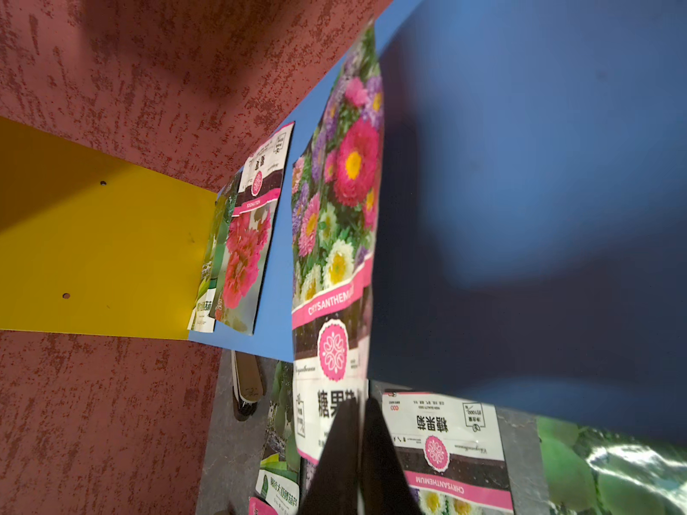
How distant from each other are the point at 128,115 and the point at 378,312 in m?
0.576

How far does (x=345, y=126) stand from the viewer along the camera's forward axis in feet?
0.449

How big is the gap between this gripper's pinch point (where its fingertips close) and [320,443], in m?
0.042

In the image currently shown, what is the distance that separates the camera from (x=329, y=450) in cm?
7.3

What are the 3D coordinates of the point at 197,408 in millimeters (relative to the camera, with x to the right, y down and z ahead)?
(-349, 340, 718)

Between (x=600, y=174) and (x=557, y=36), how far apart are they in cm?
4.8

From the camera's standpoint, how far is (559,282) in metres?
0.076

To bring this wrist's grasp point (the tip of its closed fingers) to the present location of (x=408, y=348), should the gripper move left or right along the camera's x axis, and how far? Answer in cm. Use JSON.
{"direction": "right", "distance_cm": 2.1}

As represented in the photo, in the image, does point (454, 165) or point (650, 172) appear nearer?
point (650, 172)

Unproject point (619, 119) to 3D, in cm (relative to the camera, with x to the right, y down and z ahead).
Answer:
(7.2, -3.3, 7.1)

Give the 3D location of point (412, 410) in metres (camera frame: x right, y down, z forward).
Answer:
(0.064, 0.130, 0.264)

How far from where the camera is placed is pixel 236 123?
498mm

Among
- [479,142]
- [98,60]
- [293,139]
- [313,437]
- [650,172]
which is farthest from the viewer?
[98,60]

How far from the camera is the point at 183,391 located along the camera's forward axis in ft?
2.319

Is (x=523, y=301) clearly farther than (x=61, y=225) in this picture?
No

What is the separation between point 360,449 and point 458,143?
103 millimetres

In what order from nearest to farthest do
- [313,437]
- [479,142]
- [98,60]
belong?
[479,142] → [313,437] → [98,60]

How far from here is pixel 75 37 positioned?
37.1 cm

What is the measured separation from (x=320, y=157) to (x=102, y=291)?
33.3 cm

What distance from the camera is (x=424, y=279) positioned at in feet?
0.365

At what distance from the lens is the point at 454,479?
0.222m

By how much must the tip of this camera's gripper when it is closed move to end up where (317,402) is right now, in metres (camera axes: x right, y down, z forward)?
(-0.016, 0.012, 0.037)

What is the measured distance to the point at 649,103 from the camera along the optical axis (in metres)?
0.067

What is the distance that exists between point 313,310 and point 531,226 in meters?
0.102

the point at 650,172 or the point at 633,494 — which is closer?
the point at 650,172

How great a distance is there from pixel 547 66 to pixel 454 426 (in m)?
0.232

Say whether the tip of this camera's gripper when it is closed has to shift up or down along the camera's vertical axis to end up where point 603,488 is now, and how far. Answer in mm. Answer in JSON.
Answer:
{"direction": "down", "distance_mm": 71}
